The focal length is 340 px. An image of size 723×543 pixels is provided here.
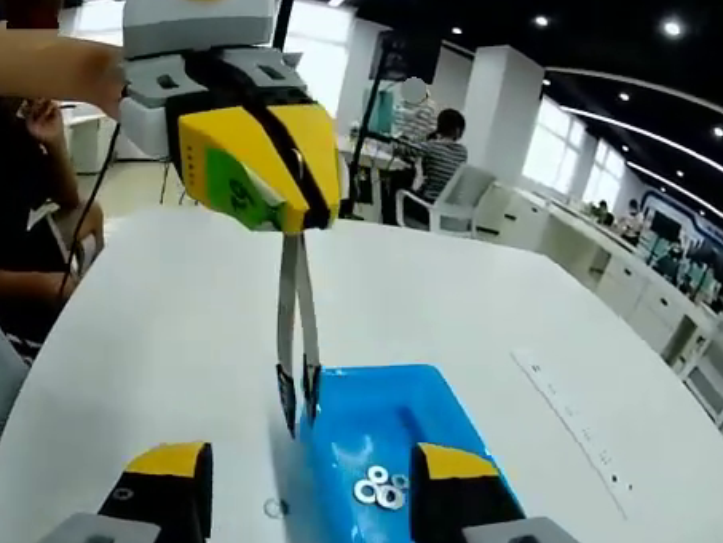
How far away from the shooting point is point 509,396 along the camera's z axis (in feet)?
1.15

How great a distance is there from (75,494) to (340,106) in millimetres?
4556

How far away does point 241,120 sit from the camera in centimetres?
8.7

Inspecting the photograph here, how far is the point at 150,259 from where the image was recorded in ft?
1.34

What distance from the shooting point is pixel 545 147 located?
465.8 centimetres

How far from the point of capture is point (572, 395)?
0.38 meters

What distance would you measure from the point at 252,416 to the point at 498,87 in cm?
440.6

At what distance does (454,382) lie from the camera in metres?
0.35

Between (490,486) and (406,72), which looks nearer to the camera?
(490,486)

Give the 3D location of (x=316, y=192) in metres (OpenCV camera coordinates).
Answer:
(-0.011, -0.020, 0.084)

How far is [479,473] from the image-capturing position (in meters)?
0.08

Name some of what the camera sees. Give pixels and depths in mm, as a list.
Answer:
- container (393, 403): 287 mm

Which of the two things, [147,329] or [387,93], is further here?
[387,93]

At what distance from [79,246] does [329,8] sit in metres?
4.34

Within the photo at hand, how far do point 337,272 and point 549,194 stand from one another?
558.8 cm

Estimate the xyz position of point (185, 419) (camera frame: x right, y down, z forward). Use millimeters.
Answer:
(-135, 116, 220)

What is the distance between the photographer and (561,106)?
175.14 inches

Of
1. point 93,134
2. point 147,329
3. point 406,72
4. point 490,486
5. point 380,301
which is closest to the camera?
point 490,486
